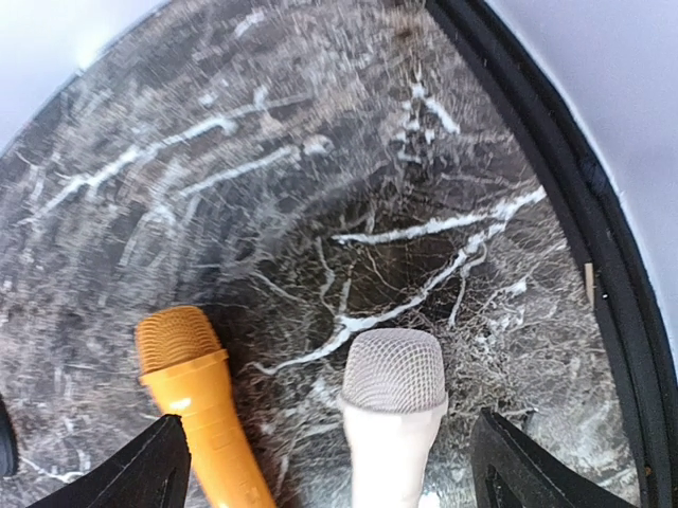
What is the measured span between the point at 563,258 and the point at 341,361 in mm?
130

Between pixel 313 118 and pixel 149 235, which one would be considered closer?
pixel 313 118

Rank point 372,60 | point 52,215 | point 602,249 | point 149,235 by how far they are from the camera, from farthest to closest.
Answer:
point 52,215 → point 149,235 → point 372,60 → point 602,249

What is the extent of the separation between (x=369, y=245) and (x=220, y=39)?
193 mm

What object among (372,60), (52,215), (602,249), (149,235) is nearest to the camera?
(602,249)

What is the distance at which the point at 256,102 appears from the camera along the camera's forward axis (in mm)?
217

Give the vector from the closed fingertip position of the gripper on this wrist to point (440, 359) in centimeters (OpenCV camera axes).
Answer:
(4.7, -0.8, 5.2)

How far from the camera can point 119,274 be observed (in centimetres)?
23.0

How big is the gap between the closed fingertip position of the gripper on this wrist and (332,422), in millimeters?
98

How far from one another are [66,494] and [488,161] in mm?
215

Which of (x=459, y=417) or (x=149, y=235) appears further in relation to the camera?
(x=149, y=235)

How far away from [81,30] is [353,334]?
15.09 inches

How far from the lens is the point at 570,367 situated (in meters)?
0.16

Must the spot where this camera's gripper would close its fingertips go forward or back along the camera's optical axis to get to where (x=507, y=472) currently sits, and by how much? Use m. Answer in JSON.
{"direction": "back", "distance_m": 0.021}

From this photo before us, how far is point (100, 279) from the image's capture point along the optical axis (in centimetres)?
23.5

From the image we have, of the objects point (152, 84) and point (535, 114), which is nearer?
point (535, 114)

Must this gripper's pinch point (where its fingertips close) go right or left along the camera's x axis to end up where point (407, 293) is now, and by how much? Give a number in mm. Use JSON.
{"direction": "right", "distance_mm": 40}

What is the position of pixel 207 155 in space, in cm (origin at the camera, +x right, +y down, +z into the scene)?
(-7.9, -6.5, 22.1)

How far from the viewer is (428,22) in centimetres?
19.6

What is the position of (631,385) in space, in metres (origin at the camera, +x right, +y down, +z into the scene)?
(0.173, 0.075, 0.148)

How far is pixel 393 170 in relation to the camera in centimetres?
19.1

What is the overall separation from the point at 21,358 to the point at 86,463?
0.13 m

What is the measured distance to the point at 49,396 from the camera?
24.3cm

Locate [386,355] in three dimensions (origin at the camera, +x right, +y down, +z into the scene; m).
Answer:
(0.023, 0.040, 0.141)

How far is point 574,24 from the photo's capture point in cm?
15.6

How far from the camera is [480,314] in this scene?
17.2 centimetres

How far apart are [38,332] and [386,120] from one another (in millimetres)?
336
